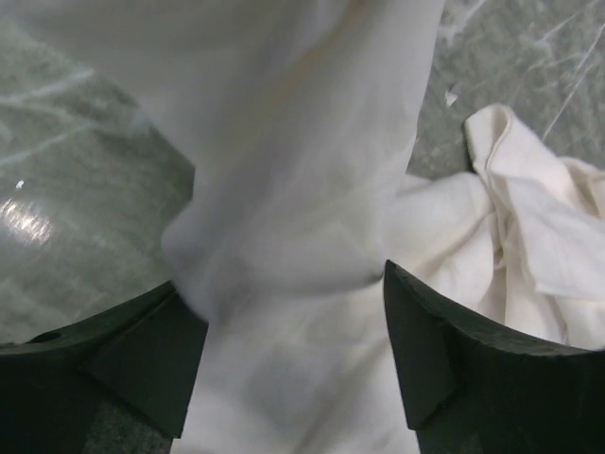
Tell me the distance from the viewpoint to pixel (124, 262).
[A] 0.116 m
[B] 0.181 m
B
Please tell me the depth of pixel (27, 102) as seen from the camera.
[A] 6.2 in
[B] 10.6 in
A
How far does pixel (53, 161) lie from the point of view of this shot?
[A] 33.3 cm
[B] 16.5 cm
B
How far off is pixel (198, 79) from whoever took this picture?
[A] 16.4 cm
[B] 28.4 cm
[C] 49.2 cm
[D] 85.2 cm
A
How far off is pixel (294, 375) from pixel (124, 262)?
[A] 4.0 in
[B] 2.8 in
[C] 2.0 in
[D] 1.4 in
A
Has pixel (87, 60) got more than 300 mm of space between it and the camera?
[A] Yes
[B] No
B
